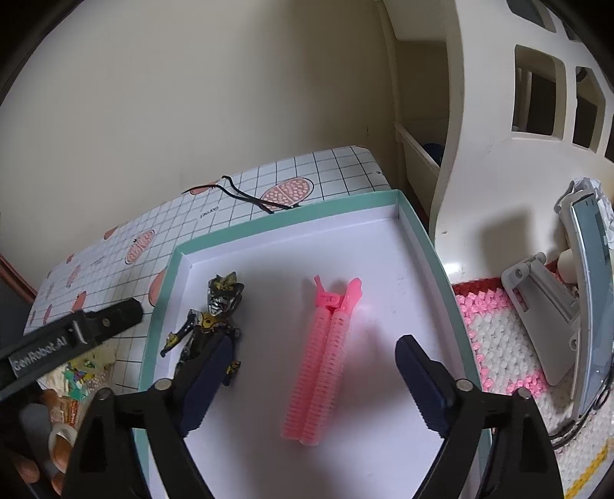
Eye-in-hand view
Q1. I'd like the distance from the camera to the point at (302, 188).
A1. 283 millimetres

Q2. How much farther from the viewer is the point at (185, 90) than the point at (403, 362)?
A2. 179 millimetres

Q3. The point at (174, 190) is how far from the camera?
A3. 439 millimetres

Q4. How far does the point at (302, 434) lie from the point of view of this shot?
A4. 106 millimetres

Q5. How far does the point at (403, 362) sit from the point at (316, 303)?
A5. 68 millimetres

Q6. does the point at (349, 382) sit further than 200 millimetres away from the lens
True or false?
A6. False

Q7. Estimate, in the real 3D scene, the distance from the point at (349, 382) to the point at (185, 90).
A7. 476 millimetres

